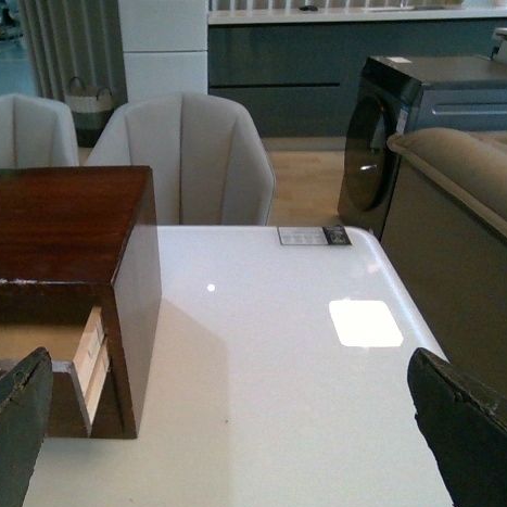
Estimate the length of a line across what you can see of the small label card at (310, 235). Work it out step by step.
Physical span ≈ 13.2 cm
Edge pixels: (279, 235), (346, 235)
Span in the image = 346 − 279 = 67 px
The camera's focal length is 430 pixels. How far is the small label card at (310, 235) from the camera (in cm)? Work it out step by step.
Distance from the camera = focal length × physical span / span in the image = 430 × 13.2 / 67 = 84.7 cm
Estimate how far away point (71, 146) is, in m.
1.188
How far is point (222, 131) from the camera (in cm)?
113.2
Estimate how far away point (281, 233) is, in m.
0.853
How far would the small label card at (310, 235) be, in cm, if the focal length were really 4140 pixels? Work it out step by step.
Distance from the camera = focal length × physical span / span in the image = 4140 × 13.2 / 67 = 815.6 cm
